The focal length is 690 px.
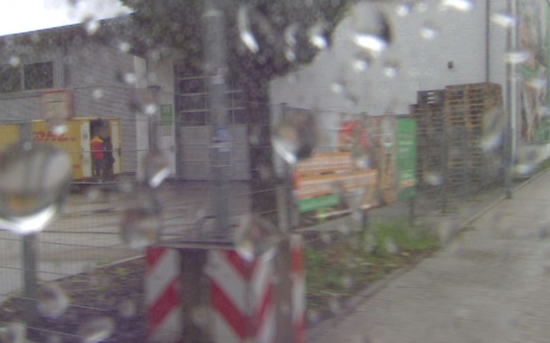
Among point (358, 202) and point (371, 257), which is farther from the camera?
point (358, 202)

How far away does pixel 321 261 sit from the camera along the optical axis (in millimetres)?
7646

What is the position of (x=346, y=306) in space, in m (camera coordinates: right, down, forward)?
(0.60, 1.13, 6.02)

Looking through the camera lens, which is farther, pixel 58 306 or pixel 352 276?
pixel 352 276

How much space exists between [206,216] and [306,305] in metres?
9.58

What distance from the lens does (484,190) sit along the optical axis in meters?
18.2

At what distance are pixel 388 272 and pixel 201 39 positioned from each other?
3.27 m

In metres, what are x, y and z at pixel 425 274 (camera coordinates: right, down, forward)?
(1.60, 1.07, 7.60)

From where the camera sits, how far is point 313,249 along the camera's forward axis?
324 inches

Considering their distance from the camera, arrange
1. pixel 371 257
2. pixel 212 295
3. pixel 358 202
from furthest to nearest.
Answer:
pixel 358 202 → pixel 371 257 → pixel 212 295

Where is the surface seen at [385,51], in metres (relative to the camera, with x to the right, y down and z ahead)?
(3.79, -4.04, 24.75)

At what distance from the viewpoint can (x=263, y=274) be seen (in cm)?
445

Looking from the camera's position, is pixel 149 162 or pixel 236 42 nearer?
pixel 236 42

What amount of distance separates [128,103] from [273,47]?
899 inches

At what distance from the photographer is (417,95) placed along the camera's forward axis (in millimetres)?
24361

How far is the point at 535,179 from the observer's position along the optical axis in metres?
21.6

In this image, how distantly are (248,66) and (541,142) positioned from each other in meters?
26.6

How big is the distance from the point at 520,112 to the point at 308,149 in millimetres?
17787

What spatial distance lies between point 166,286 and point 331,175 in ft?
13.5

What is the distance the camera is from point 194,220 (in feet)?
47.6

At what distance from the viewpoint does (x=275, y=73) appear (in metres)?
8.84

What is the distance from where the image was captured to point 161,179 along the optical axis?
28.3m

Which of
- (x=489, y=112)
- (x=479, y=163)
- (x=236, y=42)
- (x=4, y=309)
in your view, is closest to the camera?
(x=4, y=309)
